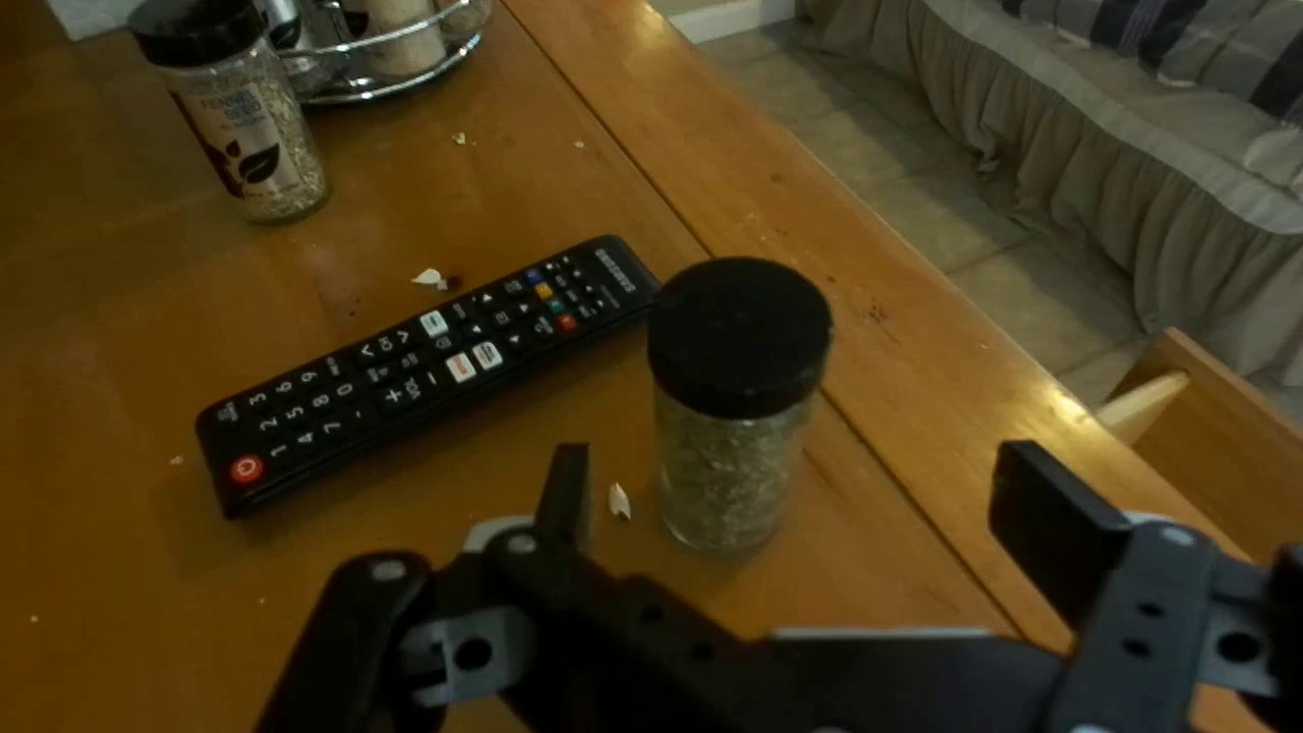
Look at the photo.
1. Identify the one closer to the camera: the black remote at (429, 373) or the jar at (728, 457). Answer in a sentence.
Between the jar at (728, 457) and the black remote at (429, 373), the nearer to the camera turns out to be the jar.
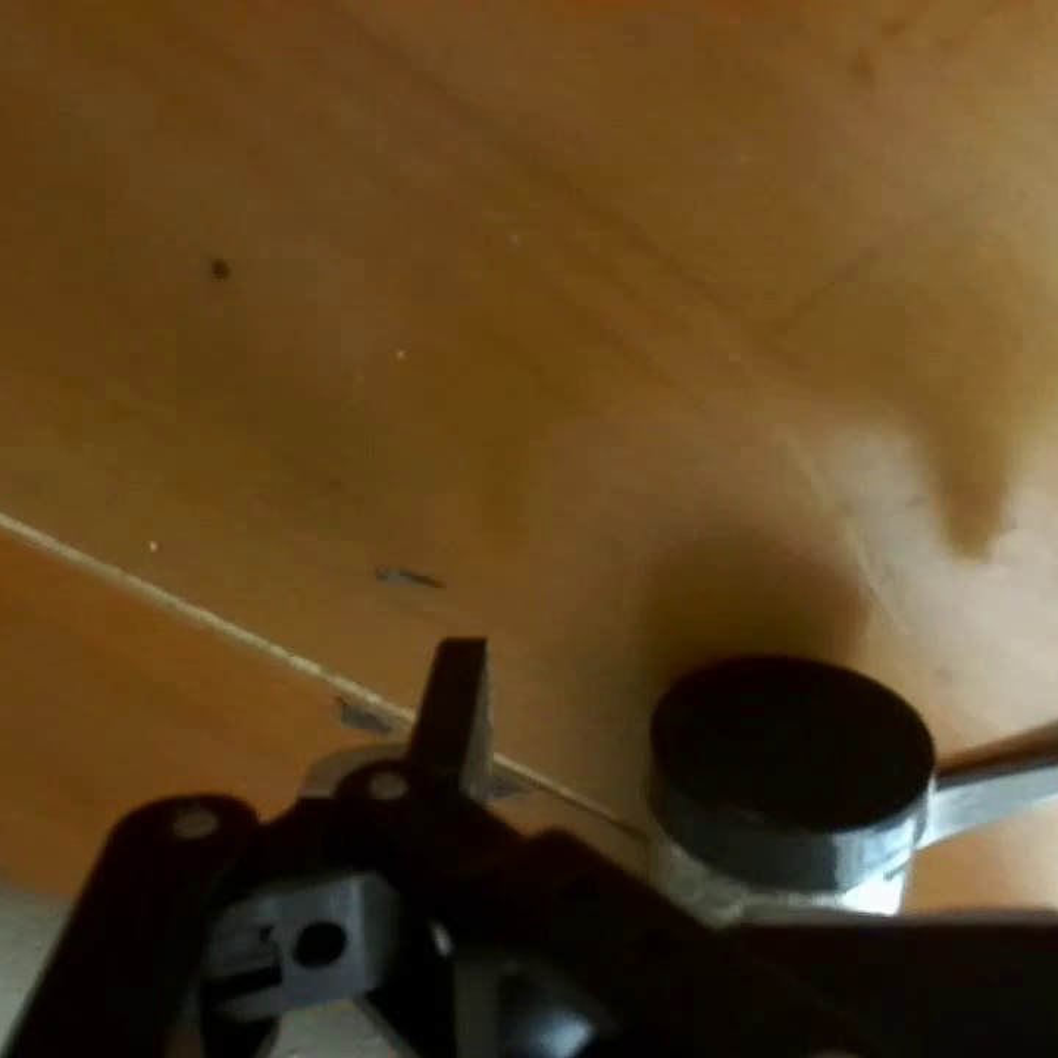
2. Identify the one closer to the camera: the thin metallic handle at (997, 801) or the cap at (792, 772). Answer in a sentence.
Between the cap at (792, 772) and the thin metallic handle at (997, 801), the nearer to the camera turns out to be the cap.
